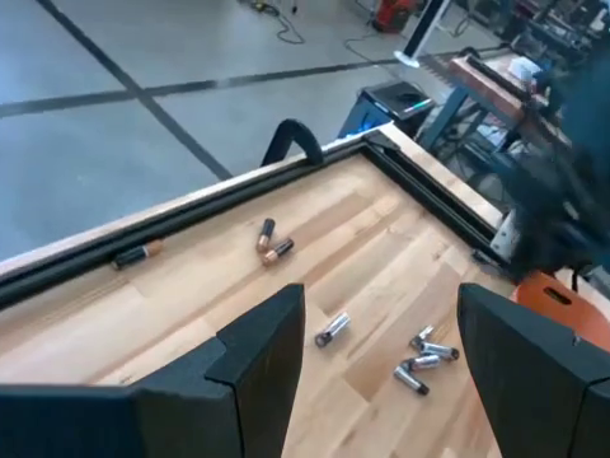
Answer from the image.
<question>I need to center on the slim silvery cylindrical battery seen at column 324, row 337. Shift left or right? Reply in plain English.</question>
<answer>Aligning the TCP with the slim silvery cylindrical battery seen at column 324, row 337 requires a shift to the left.</answer>
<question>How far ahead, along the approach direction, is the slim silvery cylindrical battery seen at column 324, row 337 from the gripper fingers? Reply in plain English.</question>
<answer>For the fingertips to be even with the slim silvery cylindrical battery seen at column 324, row 337, the arm must advance 27.9 cm.</answer>
